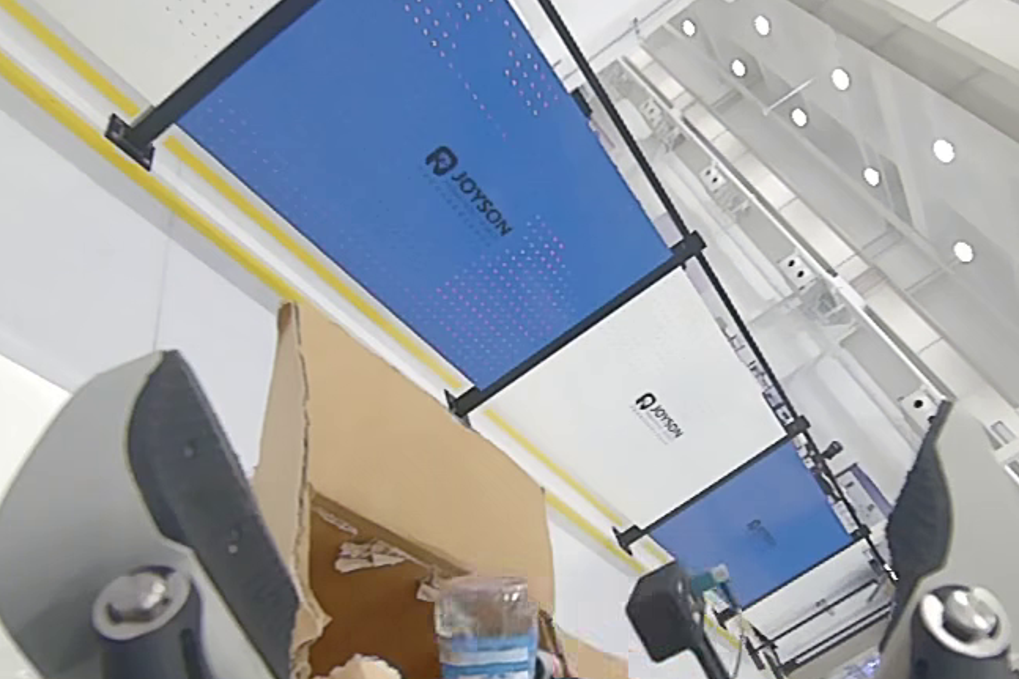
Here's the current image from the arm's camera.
depth from camera, the blue board at pixel (x=408, y=129) vs the box at pixel (x=381, y=498): farther
In image terms, the vertical direction the blue board at pixel (x=408, y=129) must move to reach the box at pixel (x=381, y=498) is down.
